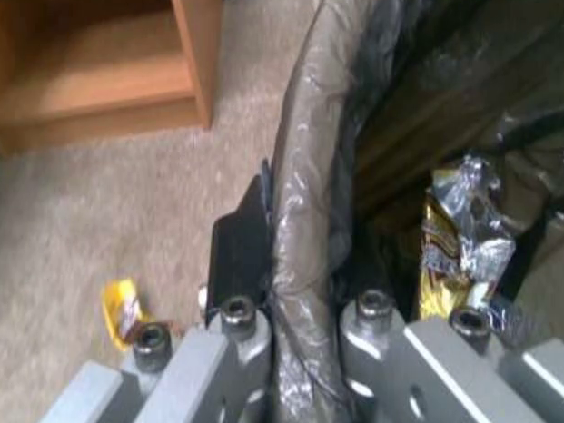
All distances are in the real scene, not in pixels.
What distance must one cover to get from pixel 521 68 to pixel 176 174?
1.812 feet

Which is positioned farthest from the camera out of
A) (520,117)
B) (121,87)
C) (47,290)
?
(121,87)

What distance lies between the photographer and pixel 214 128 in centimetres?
71.8

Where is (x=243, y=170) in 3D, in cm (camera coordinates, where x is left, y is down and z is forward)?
(5.9, -4.7, 67.0)

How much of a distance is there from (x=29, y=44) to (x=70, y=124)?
180 millimetres

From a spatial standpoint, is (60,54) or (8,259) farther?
(60,54)

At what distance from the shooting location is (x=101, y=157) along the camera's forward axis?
2.342 ft

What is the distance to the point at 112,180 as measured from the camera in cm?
68.4

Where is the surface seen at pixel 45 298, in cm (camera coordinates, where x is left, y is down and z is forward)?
(32.6, 9.0, 59.1)

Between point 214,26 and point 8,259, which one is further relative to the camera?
point 214,26

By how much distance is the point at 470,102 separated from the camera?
0.637 ft

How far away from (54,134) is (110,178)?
146 mm

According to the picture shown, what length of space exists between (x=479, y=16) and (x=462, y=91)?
2.4cm

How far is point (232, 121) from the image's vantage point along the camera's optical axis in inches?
28.36

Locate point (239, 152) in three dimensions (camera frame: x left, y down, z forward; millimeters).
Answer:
(67, -69, 686)

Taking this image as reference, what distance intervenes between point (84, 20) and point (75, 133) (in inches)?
7.73

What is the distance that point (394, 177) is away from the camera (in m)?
0.206

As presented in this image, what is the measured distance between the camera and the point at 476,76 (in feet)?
0.616

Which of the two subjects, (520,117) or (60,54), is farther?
(60,54)

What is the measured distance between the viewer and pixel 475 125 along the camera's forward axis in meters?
0.203

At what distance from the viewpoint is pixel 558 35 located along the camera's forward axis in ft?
0.597

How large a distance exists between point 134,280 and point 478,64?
1.649 ft

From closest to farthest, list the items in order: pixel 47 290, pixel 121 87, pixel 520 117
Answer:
pixel 520 117 < pixel 47 290 < pixel 121 87
